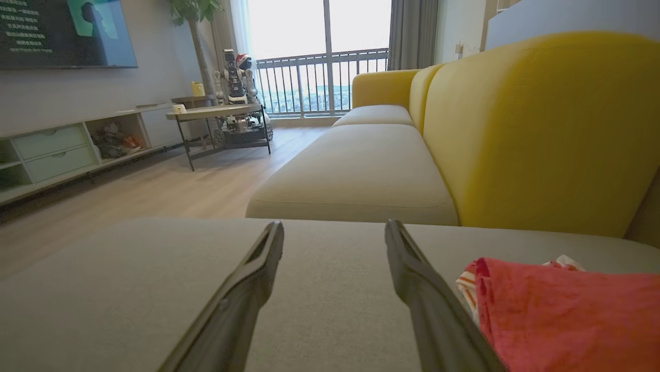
If you stretched a string from the low table at <221, 113> straight to the garment at <562, 310>, how long would it be? Answer in feet. A rough figure will do.

8 feet.

If you stretched a string from the TV cabinet at <67, 150> straight to the spot at pixel <443, 76>, how long would it be? Answer in feet. A rough figure will do.

8 feet.

If you stretched a string from the spot at pixel <328, 74> straight to the spot at pixel <209, 157>, how long would it be? Answer in feet. A rough figure will do.

7 feet.

If you stretched a string from the spot at pixel <573, 359> straight to the spot at pixel <185, 87>, how long would it be? Answer in feet. A rough figure will do.

13 feet.

If you stretched a string from the spot at pixel <303, 113> straight to the spot at pixel <69, 343>, how long would it be? Answer in feet. A rough figure will do.

14 feet.

Camera distance of the spot at pixel <328, 74>? Answer in feet. A rough figure will do.

12 feet.

